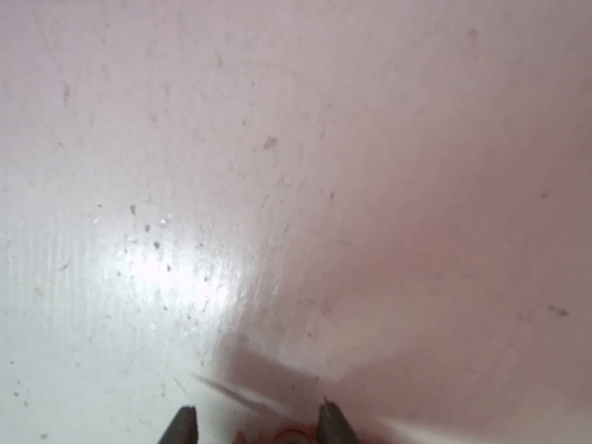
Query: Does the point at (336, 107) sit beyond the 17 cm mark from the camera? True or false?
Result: False.
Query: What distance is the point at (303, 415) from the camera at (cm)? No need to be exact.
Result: 10 cm.
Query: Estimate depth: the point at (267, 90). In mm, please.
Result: 78 mm.
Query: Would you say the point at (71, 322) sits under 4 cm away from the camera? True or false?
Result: False.
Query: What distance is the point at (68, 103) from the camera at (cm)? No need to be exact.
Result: 8 cm.
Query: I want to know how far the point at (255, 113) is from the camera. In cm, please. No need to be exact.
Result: 8 cm.
